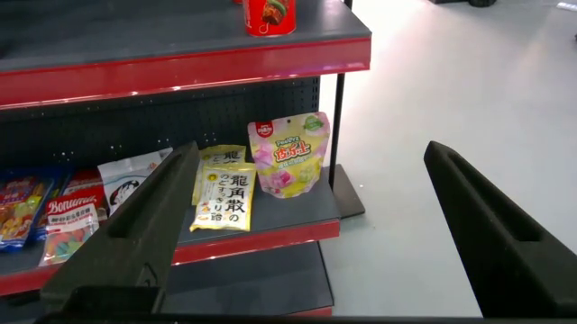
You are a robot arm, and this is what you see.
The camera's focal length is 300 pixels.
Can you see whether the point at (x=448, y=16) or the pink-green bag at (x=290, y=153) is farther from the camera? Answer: the point at (x=448, y=16)
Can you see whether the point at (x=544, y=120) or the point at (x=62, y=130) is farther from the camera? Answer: the point at (x=544, y=120)
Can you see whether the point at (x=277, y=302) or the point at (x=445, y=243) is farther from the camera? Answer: the point at (x=445, y=243)
